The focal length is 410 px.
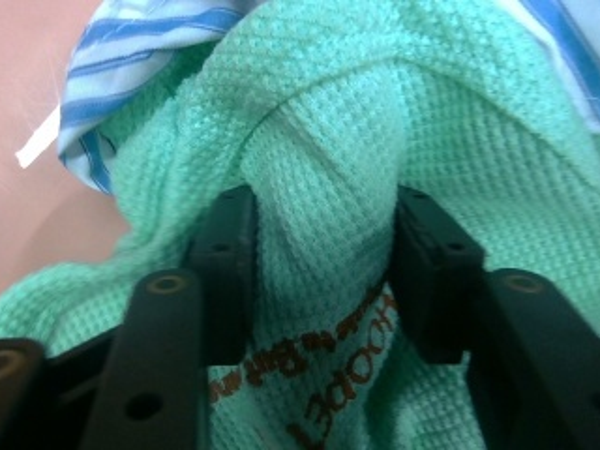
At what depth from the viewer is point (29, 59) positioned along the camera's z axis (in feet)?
0.338

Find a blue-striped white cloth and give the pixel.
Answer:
(137,57)

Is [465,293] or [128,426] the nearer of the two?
[128,426]

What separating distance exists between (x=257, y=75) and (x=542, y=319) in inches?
2.63

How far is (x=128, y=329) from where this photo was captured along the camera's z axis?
0.062m

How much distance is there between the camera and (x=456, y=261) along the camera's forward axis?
0.238 ft

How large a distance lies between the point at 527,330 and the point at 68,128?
0.301 ft

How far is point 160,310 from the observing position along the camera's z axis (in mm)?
66

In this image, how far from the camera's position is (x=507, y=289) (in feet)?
0.230

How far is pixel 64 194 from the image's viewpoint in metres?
0.110

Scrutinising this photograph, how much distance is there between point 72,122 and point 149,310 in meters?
0.045

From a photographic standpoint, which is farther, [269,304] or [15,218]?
[15,218]

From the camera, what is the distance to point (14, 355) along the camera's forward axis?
0.184ft

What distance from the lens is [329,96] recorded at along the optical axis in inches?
3.22

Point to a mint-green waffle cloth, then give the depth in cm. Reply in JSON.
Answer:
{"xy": [334, 141], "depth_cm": 8.2}

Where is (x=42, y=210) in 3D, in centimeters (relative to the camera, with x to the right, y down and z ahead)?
(-7.2, -0.4, 11.1)

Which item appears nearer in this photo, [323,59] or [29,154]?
[323,59]

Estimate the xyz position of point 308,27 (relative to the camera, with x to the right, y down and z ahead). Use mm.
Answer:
(2, -39, 80)

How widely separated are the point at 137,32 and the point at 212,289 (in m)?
0.053
